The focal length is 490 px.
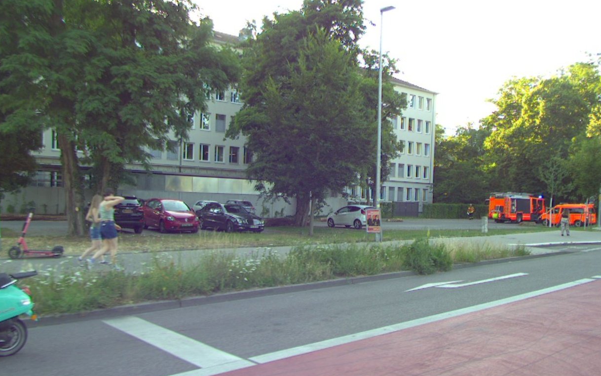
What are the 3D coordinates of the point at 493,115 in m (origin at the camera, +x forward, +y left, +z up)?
(78.89, -30.03, 10.72)

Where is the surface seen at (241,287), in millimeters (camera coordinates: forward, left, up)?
(8866, 1085, -1763)

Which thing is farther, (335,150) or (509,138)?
(509,138)

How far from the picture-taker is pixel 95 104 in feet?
46.3

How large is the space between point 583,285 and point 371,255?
175 inches

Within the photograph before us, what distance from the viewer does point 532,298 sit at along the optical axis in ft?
28.6

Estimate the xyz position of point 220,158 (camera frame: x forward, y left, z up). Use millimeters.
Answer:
(53550, 8865, 3105)

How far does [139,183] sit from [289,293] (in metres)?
31.6

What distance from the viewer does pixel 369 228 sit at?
19.3 m

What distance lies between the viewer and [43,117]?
14580 millimetres

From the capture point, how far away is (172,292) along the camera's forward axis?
795 centimetres

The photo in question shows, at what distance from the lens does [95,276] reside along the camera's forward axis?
8083 millimetres

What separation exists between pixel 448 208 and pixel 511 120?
2272 centimetres

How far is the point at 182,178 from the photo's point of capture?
4014cm

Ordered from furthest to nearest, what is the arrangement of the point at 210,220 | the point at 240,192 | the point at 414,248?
1. the point at 240,192
2. the point at 210,220
3. the point at 414,248

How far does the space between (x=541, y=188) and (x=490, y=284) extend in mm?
63446

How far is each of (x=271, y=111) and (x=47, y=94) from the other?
9.12 m

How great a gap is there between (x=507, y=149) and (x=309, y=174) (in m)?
63.4

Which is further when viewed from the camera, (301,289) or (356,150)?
(356,150)

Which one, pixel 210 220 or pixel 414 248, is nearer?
pixel 414 248

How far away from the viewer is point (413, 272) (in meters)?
12.1

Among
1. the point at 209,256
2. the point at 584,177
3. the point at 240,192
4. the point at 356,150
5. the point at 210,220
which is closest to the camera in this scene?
the point at 209,256

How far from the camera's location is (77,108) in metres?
14.3
